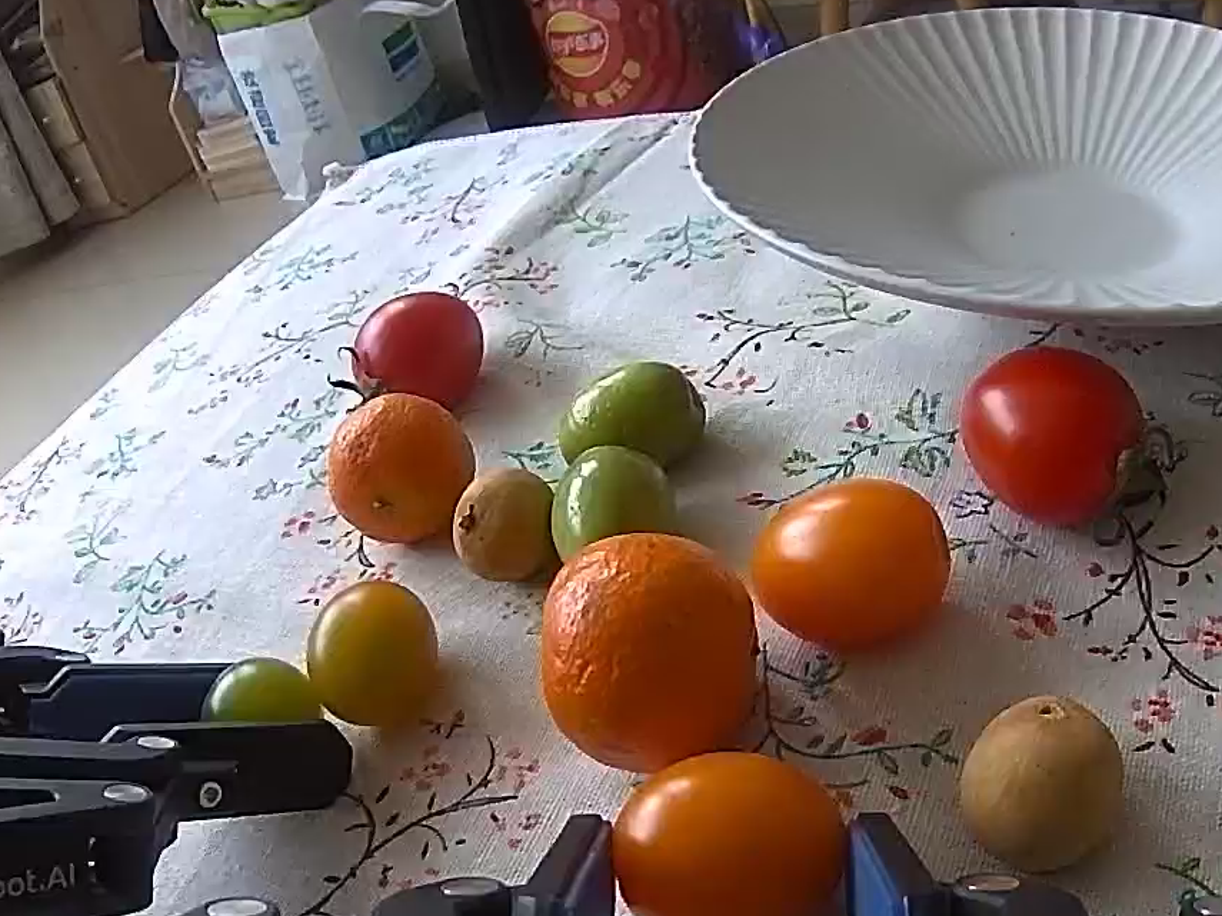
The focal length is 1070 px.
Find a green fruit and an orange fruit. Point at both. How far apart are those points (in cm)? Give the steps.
Green fruit: pixel (645, 405), depth ≈ 24.1 cm
Orange fruit: pixel (645, 643), depth ≈ 16.9 cm
Gap across the image ≈ 5.1 cm
Depth gap = 24.1 - 16.9 = 7.2 cm
Straight-line distance = √(gap across the image² + depth gap²) = √(5.1² + 7.2²) = 8.8 cm
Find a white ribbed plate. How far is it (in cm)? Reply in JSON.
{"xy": [994, 159], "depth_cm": 30.6}
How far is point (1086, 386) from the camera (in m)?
0.196
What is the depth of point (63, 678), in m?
0.187
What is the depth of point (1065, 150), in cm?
30.5
